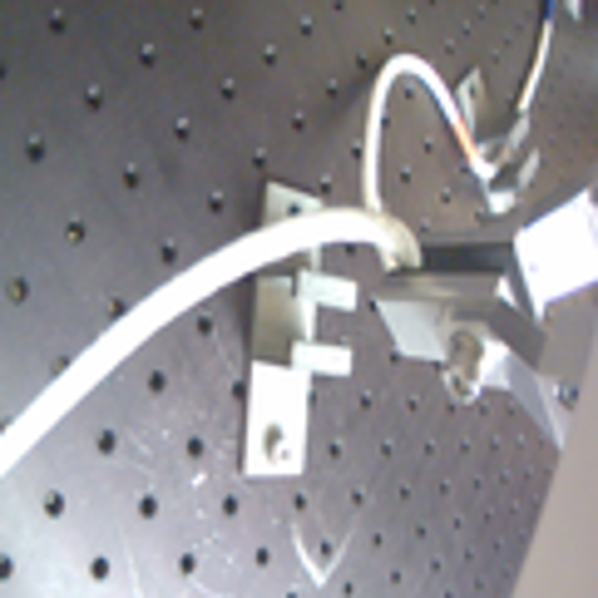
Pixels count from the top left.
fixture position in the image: 303,348
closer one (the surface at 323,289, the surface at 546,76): the surface at 323,289
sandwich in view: no
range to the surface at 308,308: 21.9 centimetres
